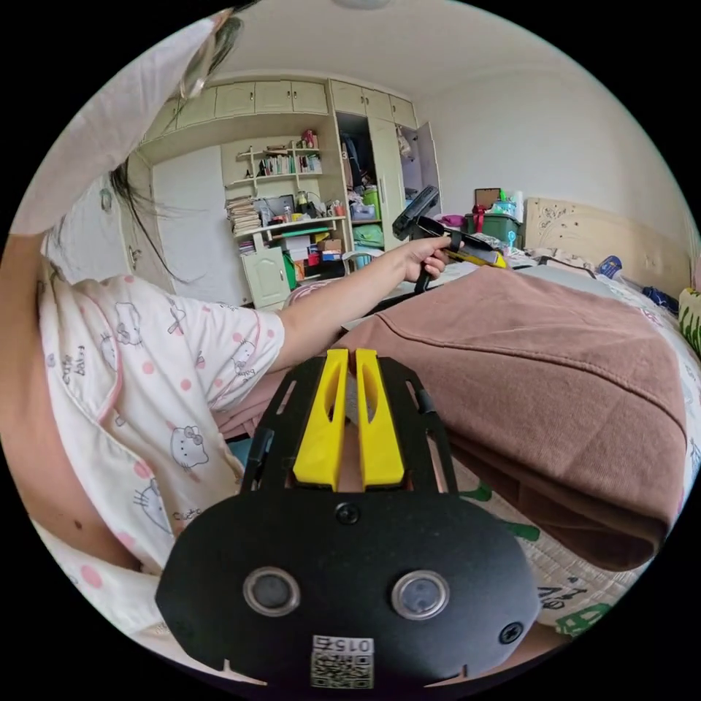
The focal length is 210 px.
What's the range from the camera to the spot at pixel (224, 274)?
2.38 metres
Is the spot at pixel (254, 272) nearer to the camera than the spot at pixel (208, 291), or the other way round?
The spot at pixel (254, 272)
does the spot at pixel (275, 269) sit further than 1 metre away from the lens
Yes
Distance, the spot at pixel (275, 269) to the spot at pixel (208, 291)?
1.14 metres
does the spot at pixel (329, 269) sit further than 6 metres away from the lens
No
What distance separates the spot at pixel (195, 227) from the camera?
1.95 metres
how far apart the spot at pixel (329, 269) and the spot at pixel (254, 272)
0.92 metres
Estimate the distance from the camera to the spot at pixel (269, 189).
2.09 metres
